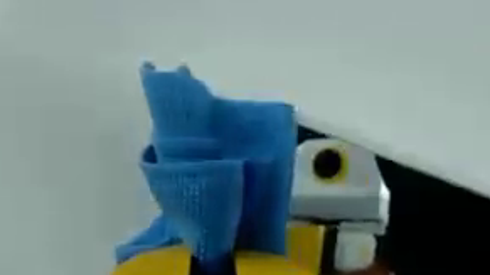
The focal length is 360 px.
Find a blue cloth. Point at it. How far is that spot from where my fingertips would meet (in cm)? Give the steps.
Where the fingertips would meet: pixel (225, 233), depth ~ 12.8 cm
Blue cloth: pixel (216, 164), depth ~ 9.7 cm
Forward = object depth - fingertip depth = 9.7 - 12.8 = -3.1 cm
Right of the fingertips ~ -0.6 cm
Down from the fingertips ~ -3.4 cm
Distance = sqrt(forward**2 + right**2 + down**2) = sqrt((-3.1)**2 + (-0.6)**2 + (-3.4)**2) = 4.6 cm
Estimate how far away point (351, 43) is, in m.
0.134
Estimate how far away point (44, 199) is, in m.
0.172
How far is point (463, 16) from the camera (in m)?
0.117
